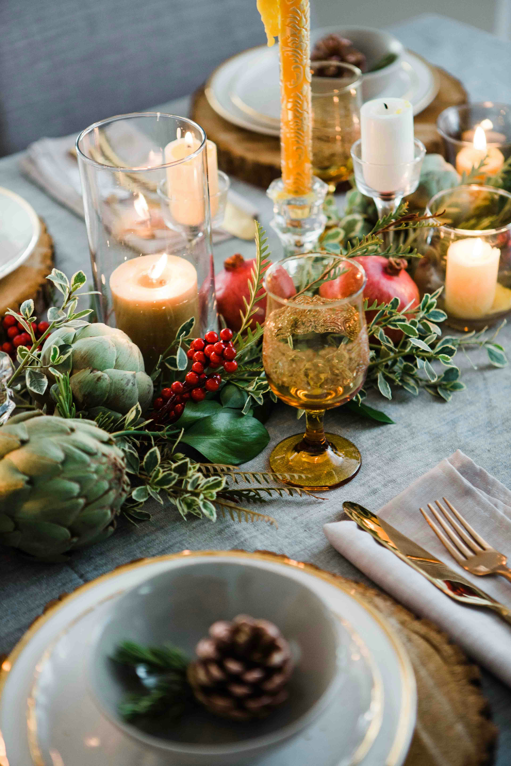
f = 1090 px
Q: what is distance of the wood slice charger at 267,148 to the camera
In mm, please. Leave out the unit.
A: 1184
Q: Measure how far the wood slice charger at 267,148 and the linen napkin at 68,186 are from each other. In mm, please. Leave out the unit.
A: 220
Q: From the camera, how far is the amber glass goblet at 315,361 (mm)? Leave out the unit.
A: 798
Q: What depth would a depth sensor at the camera report for the linen napkin at 68,186 (mm)? Leave out the unit.
A: 1179
